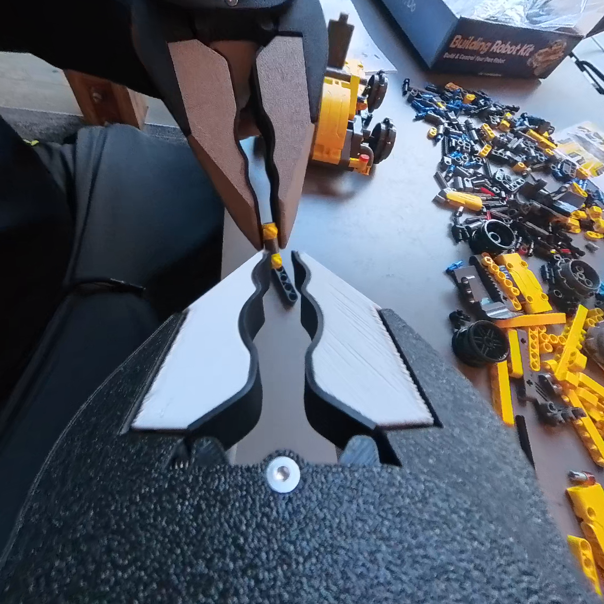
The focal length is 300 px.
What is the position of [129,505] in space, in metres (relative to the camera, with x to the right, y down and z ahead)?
(-0.028, 0.032, 0.048)

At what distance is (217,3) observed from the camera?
0.409 feet

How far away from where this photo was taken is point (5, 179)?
20.4 centimetres

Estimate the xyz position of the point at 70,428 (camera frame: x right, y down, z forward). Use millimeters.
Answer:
(-49, 26, 62)

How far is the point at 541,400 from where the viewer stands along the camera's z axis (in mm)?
229

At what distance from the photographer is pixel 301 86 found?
0.465ft

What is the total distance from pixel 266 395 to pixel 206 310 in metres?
0.11

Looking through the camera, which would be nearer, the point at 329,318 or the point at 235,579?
the point at 235,579

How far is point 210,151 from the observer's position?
0.14 metres

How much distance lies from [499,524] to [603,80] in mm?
762

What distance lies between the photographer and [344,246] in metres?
0.25

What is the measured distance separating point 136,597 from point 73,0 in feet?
1.20

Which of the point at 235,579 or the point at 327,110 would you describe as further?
the point at 327,110

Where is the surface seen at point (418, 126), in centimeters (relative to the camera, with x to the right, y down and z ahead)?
(13.5, -20.6, 34.2)

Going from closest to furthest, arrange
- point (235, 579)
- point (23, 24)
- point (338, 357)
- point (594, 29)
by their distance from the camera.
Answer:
point (235, 579) → point (338, 357) → point (23, 24) → point (594, 29)

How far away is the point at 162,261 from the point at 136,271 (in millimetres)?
28

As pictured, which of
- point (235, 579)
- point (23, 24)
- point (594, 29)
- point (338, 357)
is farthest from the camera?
point (594, 29)

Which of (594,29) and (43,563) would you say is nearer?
(43,563)

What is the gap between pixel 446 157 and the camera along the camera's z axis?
316mm

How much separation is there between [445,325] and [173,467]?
229mm

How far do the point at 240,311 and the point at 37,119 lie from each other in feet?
4.89

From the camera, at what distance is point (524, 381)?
8.97 inches

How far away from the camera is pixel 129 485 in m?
0.05
